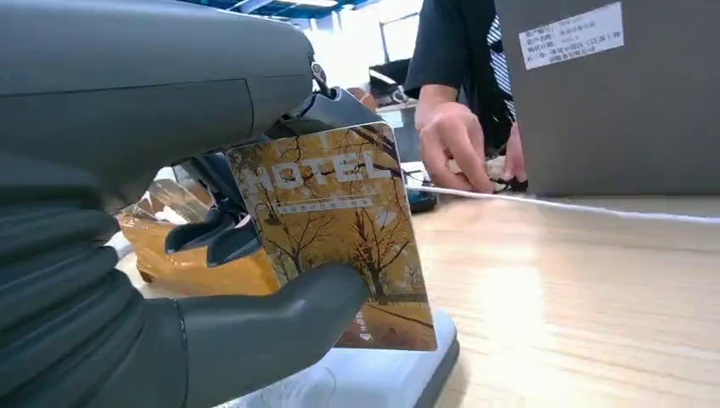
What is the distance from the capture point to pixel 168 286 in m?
0.34

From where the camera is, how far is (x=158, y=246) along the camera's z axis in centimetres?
32.2

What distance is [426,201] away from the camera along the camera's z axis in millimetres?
381

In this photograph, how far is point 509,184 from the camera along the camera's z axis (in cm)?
37.6
